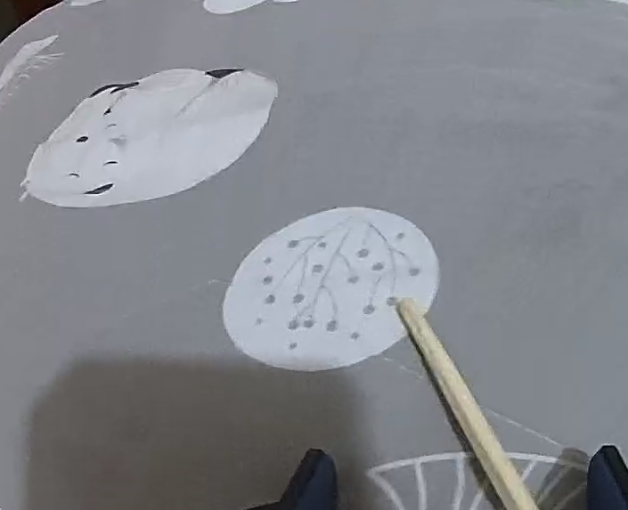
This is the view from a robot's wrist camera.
> Camera-to-pixel (53, 391) range (mm)? Just the number.
153
> Which is nearer to the camera, would you say: pixel (298, 393) or pixel (469, 214)?
pixel (298, 393)
> Let me know the depth of pixel (85, 372). I need it in mm. Just the number.
155
> What depth does the camera see pixel (431, 445) at (mm)? Just the number.
120
> Is it pixel (128, 311) or pixel (163, 478) that's closer to the camera?
pixel (163, 478)
> Calculate the distance from pixel (163, 478) to pixel (53, 391). I need it in mm. Just the number.
51
